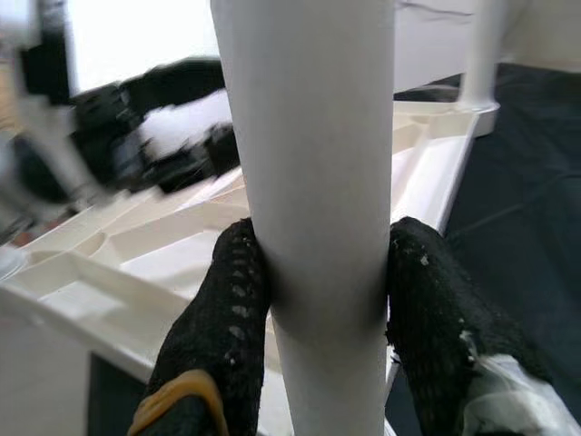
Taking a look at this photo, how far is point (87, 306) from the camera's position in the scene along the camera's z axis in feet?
0.948

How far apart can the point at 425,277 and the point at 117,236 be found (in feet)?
1.089

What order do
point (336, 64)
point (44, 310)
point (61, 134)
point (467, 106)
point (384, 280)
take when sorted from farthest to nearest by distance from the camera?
point (467, 106) > point (44, 310) > point (61, 134) > point (384, 280) > point (336, 64)

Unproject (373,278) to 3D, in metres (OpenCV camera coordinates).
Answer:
(0.018, 0.014, 0.081)

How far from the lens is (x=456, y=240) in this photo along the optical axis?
0.313 meters

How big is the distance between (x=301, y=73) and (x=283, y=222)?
28 mm

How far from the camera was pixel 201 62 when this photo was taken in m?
0.211

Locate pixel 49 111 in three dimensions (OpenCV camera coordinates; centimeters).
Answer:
(-12.1, -5.2, 18.5)

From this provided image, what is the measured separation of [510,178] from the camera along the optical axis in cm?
37.8

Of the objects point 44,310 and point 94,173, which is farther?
point 44,310

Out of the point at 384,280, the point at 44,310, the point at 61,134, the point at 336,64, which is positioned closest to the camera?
the point at 336,64

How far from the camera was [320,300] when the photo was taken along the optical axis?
0.266 feet

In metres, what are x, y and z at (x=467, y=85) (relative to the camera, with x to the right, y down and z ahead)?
(0.234, -0.169, 0.482)

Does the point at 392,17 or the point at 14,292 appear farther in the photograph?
the point at 14,292

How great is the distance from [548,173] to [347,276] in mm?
396

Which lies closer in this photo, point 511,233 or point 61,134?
point 61,134

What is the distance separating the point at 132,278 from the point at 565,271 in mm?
326

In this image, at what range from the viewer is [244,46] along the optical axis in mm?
63

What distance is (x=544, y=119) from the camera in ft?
1.592

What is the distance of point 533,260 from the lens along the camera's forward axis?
0.284 meters

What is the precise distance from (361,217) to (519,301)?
0.794 ft

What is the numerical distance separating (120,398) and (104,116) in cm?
16.9

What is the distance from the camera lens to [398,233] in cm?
8.4
